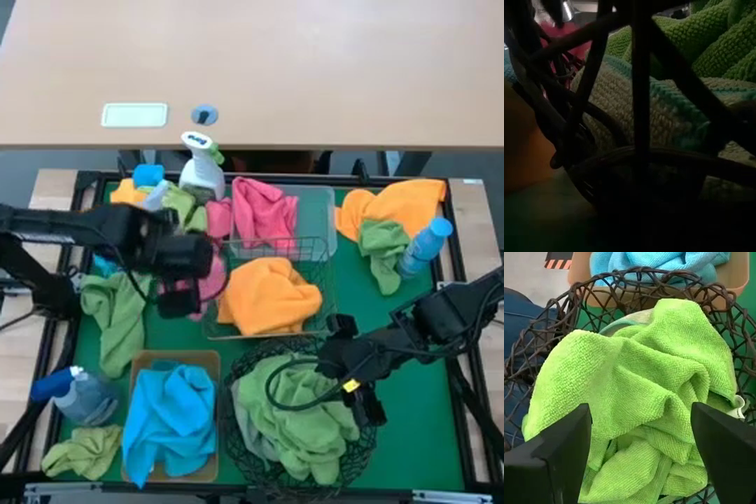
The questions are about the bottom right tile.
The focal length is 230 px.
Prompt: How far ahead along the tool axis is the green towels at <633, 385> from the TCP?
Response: 3.2 inches

